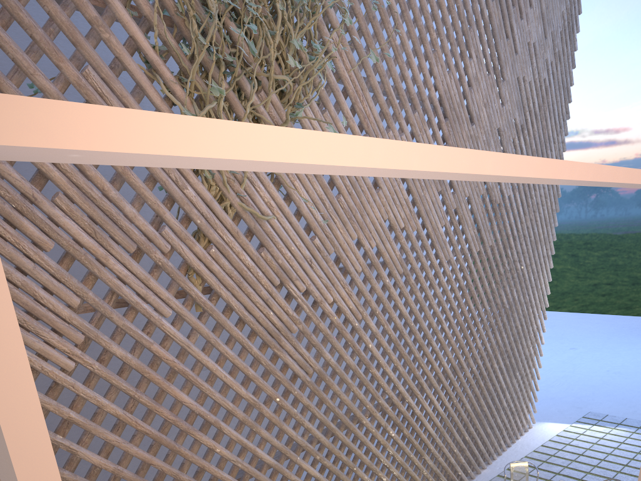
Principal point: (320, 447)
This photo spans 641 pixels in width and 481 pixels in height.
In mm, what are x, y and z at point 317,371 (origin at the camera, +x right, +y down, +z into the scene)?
(-15, -339, 2301)

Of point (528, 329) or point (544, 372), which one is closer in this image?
point (528, 329)

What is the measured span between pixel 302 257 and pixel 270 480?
0.92m

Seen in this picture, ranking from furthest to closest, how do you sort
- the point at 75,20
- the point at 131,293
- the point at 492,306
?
the point at 492,306 > the point at 75,20 > the point at 131,293

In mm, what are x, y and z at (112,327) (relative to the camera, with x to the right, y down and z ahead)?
(-1199, -692, 2975)

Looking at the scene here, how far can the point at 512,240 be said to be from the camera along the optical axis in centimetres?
371

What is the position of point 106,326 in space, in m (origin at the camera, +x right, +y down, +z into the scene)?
(-1.22, -0.69, 2.95)

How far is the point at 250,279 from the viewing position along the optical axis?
189cm

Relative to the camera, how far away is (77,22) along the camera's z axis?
2.51m

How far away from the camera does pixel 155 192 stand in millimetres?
2962

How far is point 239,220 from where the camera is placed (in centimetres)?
187

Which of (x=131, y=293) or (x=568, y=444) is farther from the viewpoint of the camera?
(x=568, y=444)

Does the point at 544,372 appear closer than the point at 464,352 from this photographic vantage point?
No

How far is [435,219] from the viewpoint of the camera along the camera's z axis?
2820 millimetres

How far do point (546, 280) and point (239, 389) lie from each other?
3612 millimetres

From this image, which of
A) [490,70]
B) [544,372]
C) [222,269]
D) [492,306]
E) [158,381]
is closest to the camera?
[158,381]

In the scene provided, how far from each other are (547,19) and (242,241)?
125 inches

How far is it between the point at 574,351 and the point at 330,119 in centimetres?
696

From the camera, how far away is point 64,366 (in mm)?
1432

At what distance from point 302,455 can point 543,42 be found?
10.9 feet

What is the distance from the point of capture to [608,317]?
33.9 ft

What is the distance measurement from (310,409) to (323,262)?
24.8 inches

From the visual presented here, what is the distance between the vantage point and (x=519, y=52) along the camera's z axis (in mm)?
3188
